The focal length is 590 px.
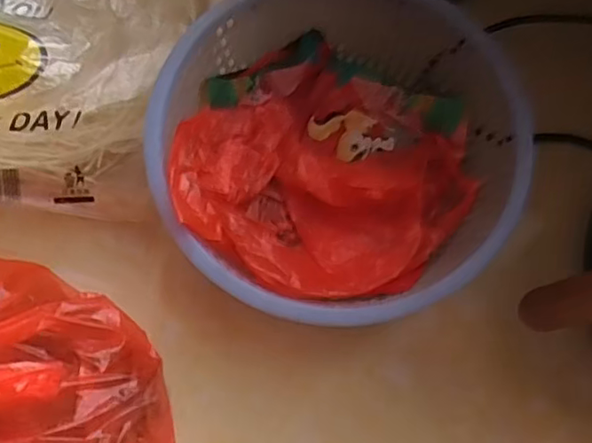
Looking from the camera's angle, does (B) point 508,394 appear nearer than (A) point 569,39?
Yes

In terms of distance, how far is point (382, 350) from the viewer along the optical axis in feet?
1.60

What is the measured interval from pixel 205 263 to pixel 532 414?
28.8 centimetres

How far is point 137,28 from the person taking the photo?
20.10 inches

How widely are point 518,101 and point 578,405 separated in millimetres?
246

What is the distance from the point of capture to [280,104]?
1.694 feet

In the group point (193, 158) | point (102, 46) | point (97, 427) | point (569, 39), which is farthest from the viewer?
point (569, 39)

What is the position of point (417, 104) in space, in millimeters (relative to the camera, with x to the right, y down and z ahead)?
(105, -102, 508)

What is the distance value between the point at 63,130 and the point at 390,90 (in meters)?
0.28

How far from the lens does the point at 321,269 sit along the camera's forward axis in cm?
46.3

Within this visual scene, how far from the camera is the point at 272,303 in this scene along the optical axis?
43.2cm

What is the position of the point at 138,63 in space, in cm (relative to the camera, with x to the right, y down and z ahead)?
(-13.0, -13.0, 48.2)

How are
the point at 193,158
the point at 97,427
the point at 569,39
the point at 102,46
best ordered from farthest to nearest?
the point at 569,39 > the point at 102,46 > the point at 193,158 > the point at 97,427

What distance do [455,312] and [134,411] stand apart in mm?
266

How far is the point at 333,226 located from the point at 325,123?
0.10 metres

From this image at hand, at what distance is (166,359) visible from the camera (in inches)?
19.14

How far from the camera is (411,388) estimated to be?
483 millimetres

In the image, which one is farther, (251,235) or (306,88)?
(306,88)

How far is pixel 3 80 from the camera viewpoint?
478 millimetres

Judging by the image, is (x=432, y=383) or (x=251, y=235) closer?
(x=251, y=235)

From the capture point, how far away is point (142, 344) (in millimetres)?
467

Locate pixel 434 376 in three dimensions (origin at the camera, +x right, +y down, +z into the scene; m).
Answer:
(0.114, 0.128, 0.484)

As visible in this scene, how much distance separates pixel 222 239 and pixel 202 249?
17 mm
